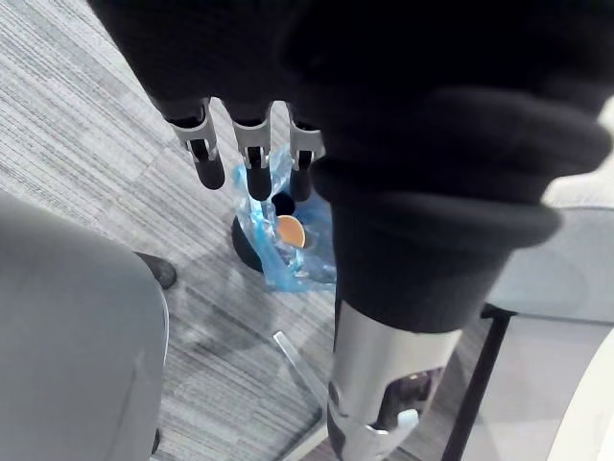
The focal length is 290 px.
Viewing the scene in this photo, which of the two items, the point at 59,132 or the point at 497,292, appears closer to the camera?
the point at 59,132

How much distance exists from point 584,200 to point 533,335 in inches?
27.81

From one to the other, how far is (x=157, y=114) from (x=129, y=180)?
0.141 metres

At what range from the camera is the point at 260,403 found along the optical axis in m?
0.626

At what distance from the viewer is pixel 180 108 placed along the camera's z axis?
8.6cm

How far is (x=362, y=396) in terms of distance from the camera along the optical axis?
3.48 inches

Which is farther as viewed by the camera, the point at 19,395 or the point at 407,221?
the point at 19,395

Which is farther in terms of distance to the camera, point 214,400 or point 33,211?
point 214,400

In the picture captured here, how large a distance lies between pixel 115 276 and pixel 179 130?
9.1 centimetres

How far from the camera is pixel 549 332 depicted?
877 mm

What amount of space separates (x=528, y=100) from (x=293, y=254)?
36.7cm

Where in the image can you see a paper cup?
(291,230)

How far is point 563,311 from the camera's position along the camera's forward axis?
664mm

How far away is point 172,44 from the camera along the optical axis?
0.191 feet

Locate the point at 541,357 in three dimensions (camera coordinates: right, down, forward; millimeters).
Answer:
(662, 344, 848)

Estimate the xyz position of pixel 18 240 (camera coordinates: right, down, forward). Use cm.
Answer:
(-13.0, 0.0, 12.6)

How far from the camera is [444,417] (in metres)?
0.855

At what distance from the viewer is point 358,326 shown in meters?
0.078
